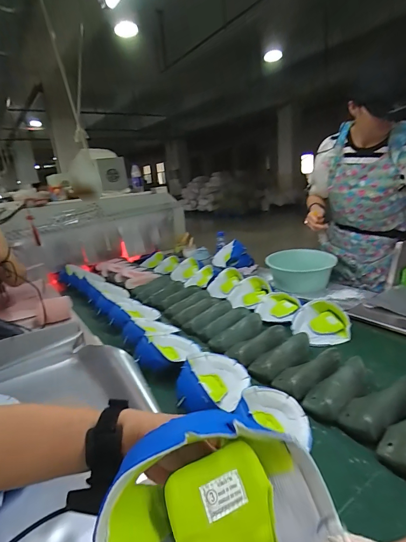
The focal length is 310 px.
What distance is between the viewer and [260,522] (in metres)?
0.235

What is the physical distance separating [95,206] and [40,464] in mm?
2091

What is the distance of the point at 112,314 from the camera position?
1.295 meters

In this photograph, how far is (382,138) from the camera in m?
1.155

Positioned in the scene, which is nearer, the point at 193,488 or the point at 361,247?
the point at 193,488

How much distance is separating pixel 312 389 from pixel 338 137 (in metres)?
1.003

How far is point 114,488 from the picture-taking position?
20.3 cm

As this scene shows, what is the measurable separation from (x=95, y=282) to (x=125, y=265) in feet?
1.018

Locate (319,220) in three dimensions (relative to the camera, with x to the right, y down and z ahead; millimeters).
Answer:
(468, -204, 1241)

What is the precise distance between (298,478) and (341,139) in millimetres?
1315

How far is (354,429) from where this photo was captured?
2.155ft

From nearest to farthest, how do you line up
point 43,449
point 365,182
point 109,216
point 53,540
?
point 43,449
point 53,540
point 365,182
point 109,216

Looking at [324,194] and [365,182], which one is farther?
[324,194]

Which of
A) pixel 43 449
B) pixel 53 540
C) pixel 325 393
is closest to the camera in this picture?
pixel 43 449

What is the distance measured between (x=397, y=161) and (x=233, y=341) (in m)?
0.891

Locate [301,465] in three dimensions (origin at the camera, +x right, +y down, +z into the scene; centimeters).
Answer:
(8.3, 16.4, 26.0)

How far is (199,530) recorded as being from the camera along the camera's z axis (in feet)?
0.725

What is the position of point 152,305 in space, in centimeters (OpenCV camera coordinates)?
(-24.1, 16.4, 148.0)

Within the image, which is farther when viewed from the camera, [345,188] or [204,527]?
[345,188]

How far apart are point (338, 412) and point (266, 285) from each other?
790 mm

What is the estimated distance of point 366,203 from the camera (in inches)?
49.92

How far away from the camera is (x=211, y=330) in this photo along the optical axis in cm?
112.5

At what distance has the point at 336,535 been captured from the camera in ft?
0.795
